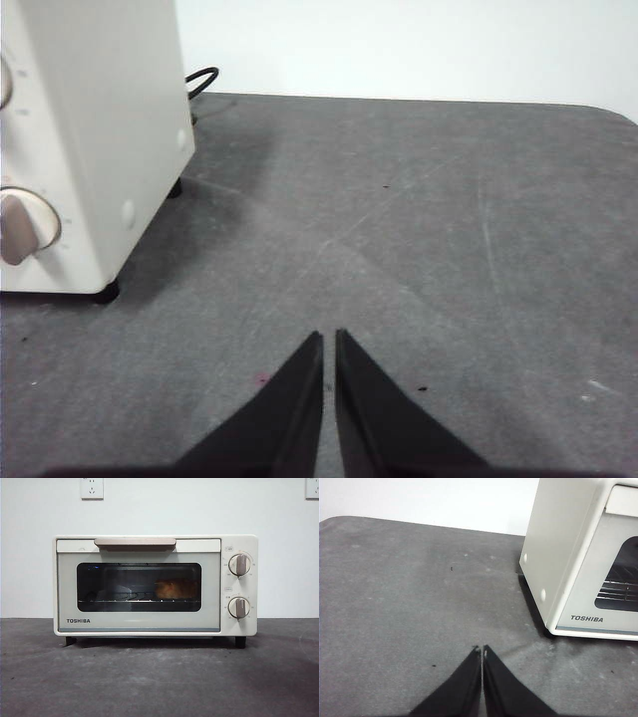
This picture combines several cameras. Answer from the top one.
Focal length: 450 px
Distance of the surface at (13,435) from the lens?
8.5 in
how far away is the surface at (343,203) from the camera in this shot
16.3 in
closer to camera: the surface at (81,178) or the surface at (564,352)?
the surface at (81,178)
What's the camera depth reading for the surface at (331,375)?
9.9 in
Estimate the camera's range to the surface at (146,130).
12.0 in
